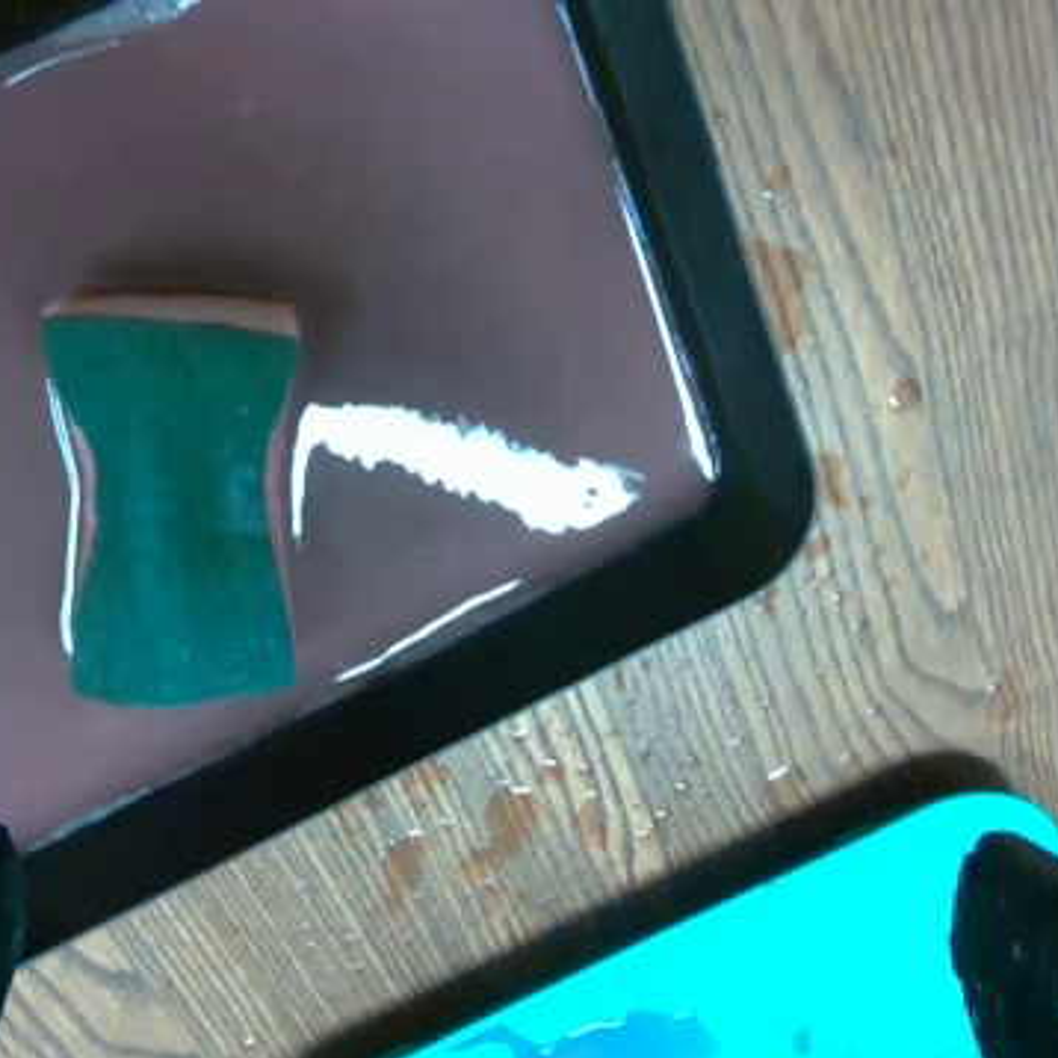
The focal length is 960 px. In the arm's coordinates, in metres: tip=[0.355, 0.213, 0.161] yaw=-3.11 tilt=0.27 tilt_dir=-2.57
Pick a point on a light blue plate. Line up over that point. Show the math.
Light blue plate: at (796, 976)
Where the gripper would land: (340, 473)
Offset right in the picture: about 0.152 m
Offset up in the picture: about -0.190 m
Picture right, in the arm's axes = (cos(yaw), sin(yaw)) = (cos(-3.11), sin(-3.11)) = (-1.000, -0.032)
Picture up, in the arm's axes = (-sin(yaw), cos(yaw)) = (0.032, -1.000)
Move = offset right * picture right + offset up * picture up = 0.152 * (-1.000, -0.032) + (-0.190) * (0.032, -1.000) = (-0.158, 0.185) m
Target = tip + move = (0.355, 0.213) + (-0.158, 0.185) = (0.197, 0.398) m
Length of the move = sqrt((-0.158)^2 + 0.185^2) = 0.243 m
Lined up to begin with (within 0.02 m)? 0.243 >= 0.02, so no
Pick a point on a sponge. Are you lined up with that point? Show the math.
Sponge: at (172, 364)
Where the gripper would land: (340, 473)
Offset right in the picture: about -0.036 m
Offset up in the picture: about 0.033 m
Picture right, in the arm's axes = (cos(yaw), sin(yaw)) = (cos(-3.11), sin(-3.11)) = (-1.000, -0.032)
Picture up, in the arm's axes = (-sin(yaw), cos(yaw)) = (0.032, -1.000)
Move = offset right * picture right + offset up * picture up = -0.036 * (-1.000, -0.032) + 0.033 * (0.032, -1.000) = (0.037, -0.032) m
Target = tip + move = (0.355, 0.213) + (0.037, -0.032) = (0.392, 0.181) m
Length of the move = sqrt(0.037^2 + (-0.032)^2) = 0.049 m
Lined up (within 0.02 m)? 0.049 >= 0.02, so no
